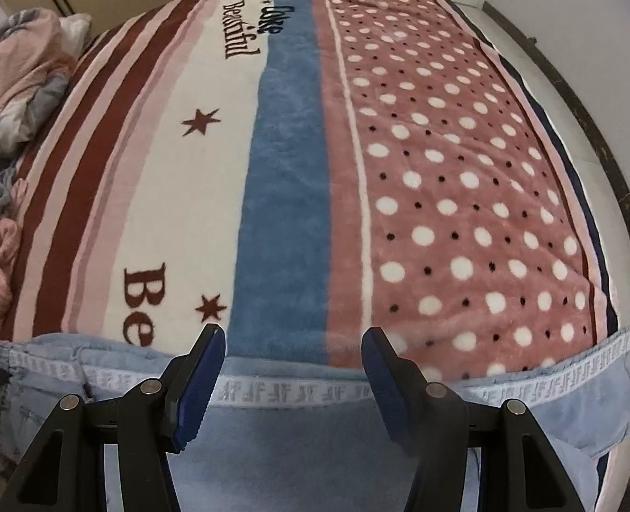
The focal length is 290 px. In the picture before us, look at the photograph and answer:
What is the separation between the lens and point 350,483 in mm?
162

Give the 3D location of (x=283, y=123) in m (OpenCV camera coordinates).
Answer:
(-0.032, -0.144, 0.294)

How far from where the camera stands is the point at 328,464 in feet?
0.556

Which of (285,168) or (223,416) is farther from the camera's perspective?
(285,168)

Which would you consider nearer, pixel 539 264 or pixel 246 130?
pixel 539 264

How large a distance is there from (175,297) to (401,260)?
0.196 m

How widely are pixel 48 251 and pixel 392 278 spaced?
0.420 meters

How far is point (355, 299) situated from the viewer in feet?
0.735

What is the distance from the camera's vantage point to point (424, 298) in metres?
0.219

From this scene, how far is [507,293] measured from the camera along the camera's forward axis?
0.691 ft

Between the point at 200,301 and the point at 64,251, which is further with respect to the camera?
the point at 64,251

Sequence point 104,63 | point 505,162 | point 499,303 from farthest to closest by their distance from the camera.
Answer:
1. point 104,63
2. point 505,162
3. point 499,303

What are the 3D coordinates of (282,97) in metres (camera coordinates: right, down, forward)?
(-0.035, -0.187, 0.309)

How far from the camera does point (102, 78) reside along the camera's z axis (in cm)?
40.9

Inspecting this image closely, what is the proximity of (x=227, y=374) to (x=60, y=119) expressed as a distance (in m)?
0.637

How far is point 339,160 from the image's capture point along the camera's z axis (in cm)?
27.0

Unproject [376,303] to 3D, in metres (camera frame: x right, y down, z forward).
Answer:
(0.048, 0.036, 0.222)

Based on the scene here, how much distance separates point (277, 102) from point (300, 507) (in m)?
0.397

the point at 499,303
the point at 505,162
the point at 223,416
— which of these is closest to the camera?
the point at 223,416

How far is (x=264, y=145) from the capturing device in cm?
28.4

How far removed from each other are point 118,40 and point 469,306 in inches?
36.56

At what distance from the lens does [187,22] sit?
44.0cm

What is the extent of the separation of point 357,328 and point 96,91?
0.629 metres
